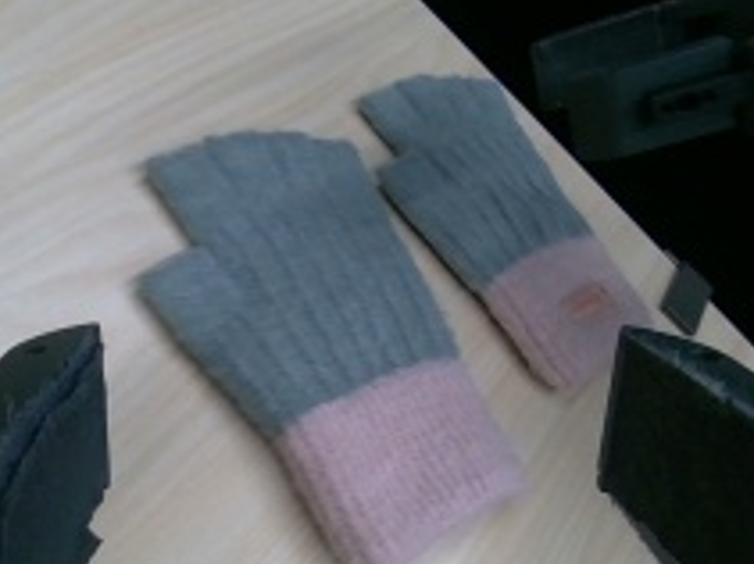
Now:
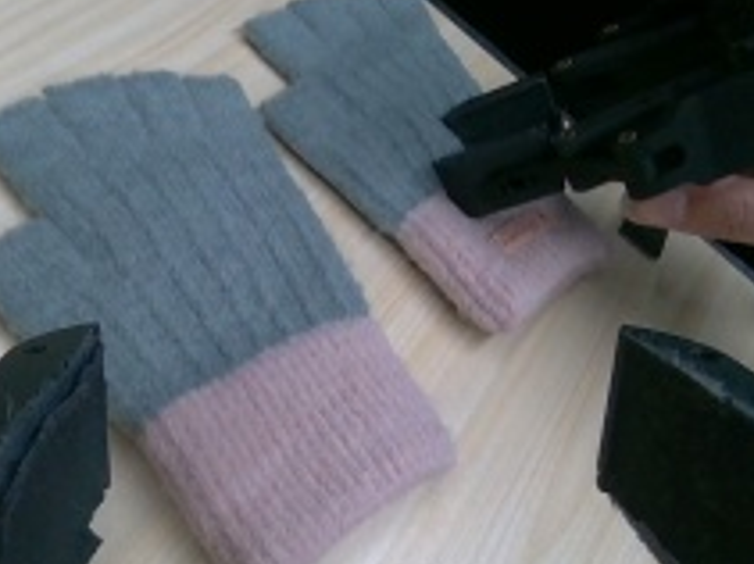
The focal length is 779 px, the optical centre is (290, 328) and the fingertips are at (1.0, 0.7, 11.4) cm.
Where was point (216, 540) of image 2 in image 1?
[340, 530]
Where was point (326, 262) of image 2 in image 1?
[426, 309]
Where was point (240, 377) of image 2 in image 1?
[361, 397]
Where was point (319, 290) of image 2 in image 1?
[421, 333]
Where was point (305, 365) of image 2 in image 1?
[411, 394]
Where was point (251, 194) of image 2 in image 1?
[367, 245]
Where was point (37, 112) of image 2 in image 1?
[200, 157]
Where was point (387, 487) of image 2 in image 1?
[475, 501]
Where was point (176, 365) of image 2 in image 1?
[310, 382]
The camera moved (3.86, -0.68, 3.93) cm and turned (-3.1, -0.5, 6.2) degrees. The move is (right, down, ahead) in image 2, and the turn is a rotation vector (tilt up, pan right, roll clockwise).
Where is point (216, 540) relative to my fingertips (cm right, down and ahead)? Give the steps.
Same point in image 1: (340, 530)
Lens distortion: small
Without the rotation = (340, 530) rotated by (3.1, 0.5, -6.2) degrees = (365, 479)
Shift in x = 365 - 216 = 149 px
Pixels from centre = 365 - 290 = 75 px
Depth = (focal length · move right - pixels from centre · move ahead) / shift = (779 · 3.86 - 75 · 3.93) / 149 = (3006.94 - 294.75) / 149 = 2712.19 / 149 = 18.2 cm
Right of the camera = (x - centre x) · depth / focal length = (216 - 290) · 18.2 / 779 = -1.7 cm
Down from the camera = (y - centre y) · depth / focal length = (540 - 328) · 18.2 / 779 = 5.0 cm
From the fingertips = (right, down, depth) - fingertips = (-1.7, 5.0, 18.2) - (1.0, 0.7, 11.4) = (-2.7, 4.3, 6.8) cm
Is that point where the fingertips would close? no
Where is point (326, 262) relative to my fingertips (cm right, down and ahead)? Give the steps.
Same point in image 1: (426, 309)
Lens distortion: small
Without the rotation = (426, 309) rotated by (3.1, 0.5, -6.2) degrees = (428, 252)
Shift in x = 428 - 326 = 102 px
Pixels from centre = 428 - 290 = 138 px
Depth = (focal length · move right - pixels from centre · move ahead) / shift = (779 · 3.86 - 138 · 3.93) / 102 = (3006.94 - 542.34) / 102 = 2464.6 / 102 = 24.2 cm
Right of the camera = (x - centre x) · depth / focal length = (326 - 290) · 24.2 / 779 = 1.1 cm
Down from the camera = (y - centre y) · depth / focal length = (262 - 328) · 24.2 / 779 = -2.1 cm
From the fingertips = (right, down, depth) - fingertips = (1.1, -2.1, 24.2) - (1.0, 0.7, 11.4) = (0.1, -2.8, 12.8) cm
Is that point where the fingertips would close? no
